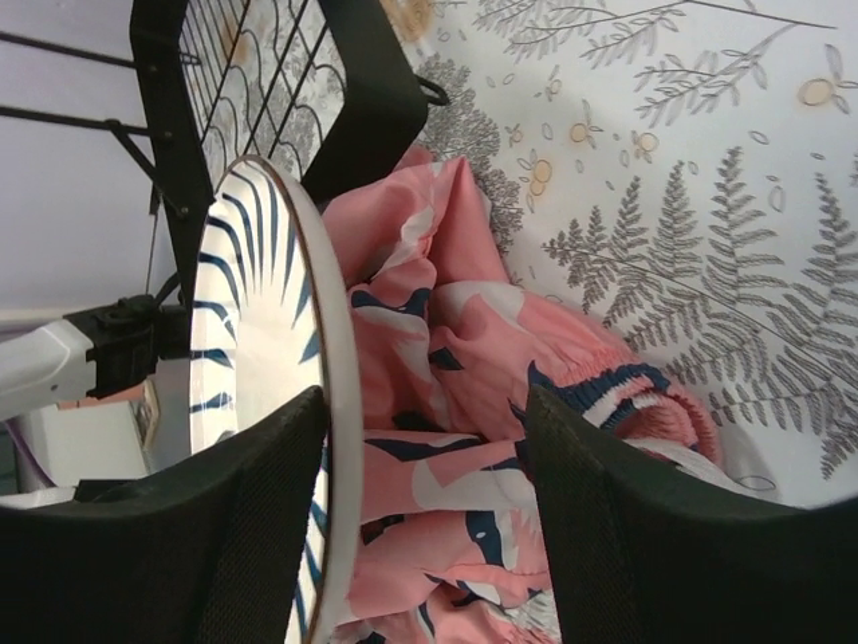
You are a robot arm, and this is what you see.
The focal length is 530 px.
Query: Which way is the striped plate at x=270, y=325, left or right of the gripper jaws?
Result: left
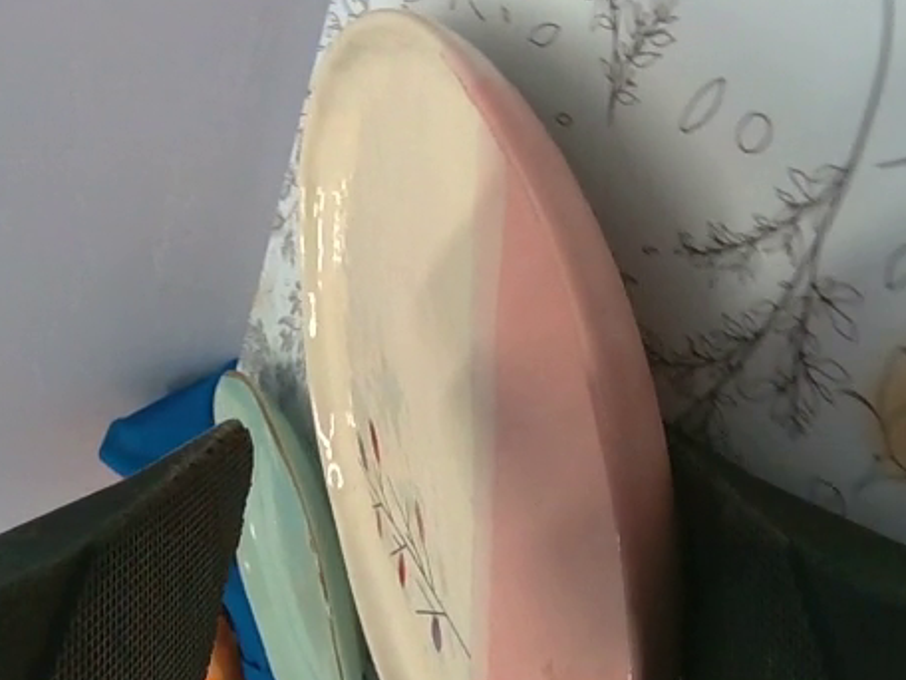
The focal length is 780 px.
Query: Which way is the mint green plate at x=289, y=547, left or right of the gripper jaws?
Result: left
